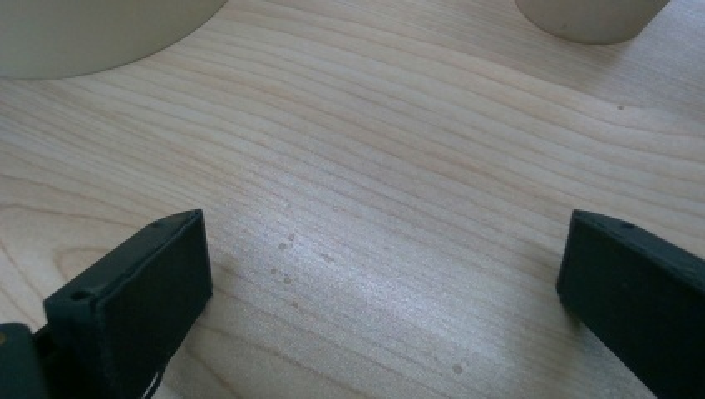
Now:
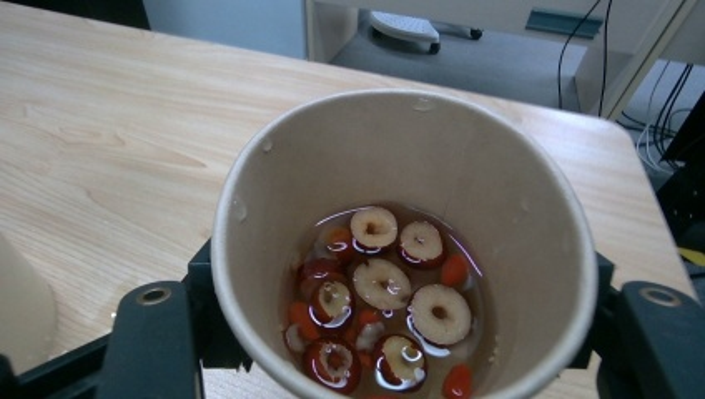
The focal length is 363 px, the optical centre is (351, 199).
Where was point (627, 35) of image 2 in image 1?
out of view
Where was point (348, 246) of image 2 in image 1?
out of view
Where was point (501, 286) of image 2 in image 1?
out of view
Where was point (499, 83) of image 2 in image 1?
out of view
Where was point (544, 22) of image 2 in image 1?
out of view
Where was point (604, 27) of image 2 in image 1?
out of view
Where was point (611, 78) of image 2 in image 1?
out of view
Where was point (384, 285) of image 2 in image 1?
out of view
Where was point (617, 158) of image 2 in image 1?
out of view
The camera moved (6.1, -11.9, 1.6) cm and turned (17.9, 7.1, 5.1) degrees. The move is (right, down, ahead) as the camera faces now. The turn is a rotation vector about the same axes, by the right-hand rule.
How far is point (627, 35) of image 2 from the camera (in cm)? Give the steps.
In image 1: out of view, so can't triangulate
Depth by eye ≈ 107.6 cm
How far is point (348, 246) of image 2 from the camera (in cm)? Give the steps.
In image 1: out of view, so can't triangulate
Depth by eye ≈ 11.6 cm
